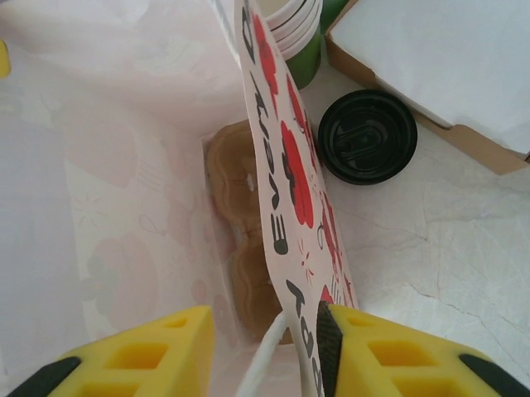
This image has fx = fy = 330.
The z-distance from the camera to the black lid is 0.316 m.
A gripper closing on the black lid needs an opening of about 0.092 m.
